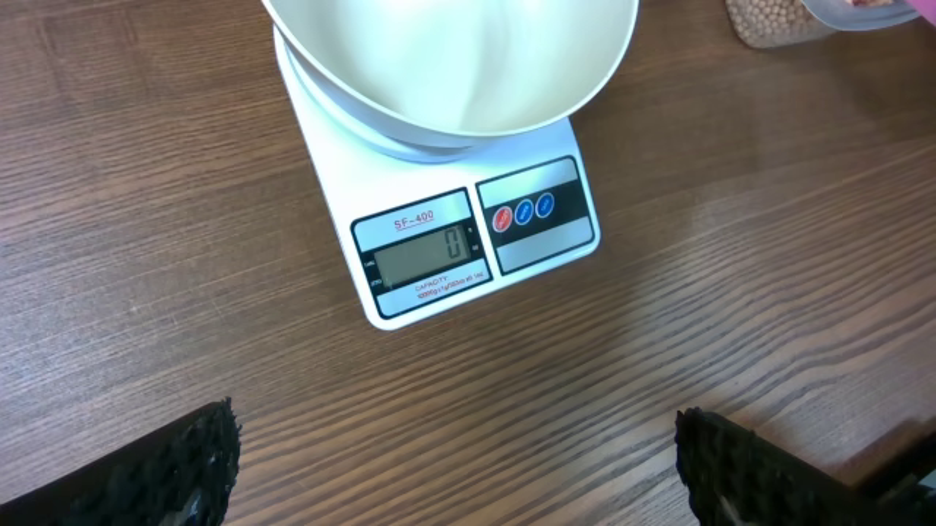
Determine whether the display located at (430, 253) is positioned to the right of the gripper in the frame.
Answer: No
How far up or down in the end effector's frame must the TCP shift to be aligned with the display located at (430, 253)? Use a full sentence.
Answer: The TCP, moving up or down in the tool frame to center on the display located at (430, 253), needs to go 0.037 m down.
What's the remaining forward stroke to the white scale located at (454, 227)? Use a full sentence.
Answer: The remaining forward travel before the fingers are even with the white scale located at (454, 227) is 0.175 m.
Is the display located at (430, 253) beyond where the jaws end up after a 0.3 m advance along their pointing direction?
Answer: No
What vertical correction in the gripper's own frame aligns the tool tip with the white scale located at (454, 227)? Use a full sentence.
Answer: For the arm to point straight at the white scale located at (454, 227), its up/down shift in the gripper's own frame is 0.025 m down.
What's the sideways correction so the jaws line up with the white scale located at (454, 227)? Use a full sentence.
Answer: The side offset from the fingertips to the white scale located at (454, 227) works out to 0.008 m to the left.
